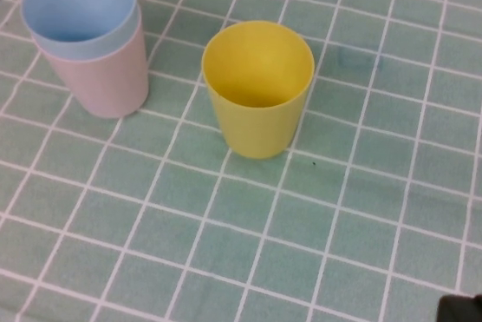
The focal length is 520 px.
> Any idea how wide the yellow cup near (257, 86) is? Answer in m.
About 0.075 meters, judging by the image.
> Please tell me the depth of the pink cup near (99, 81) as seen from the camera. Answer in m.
Looks like 0.389 meters.
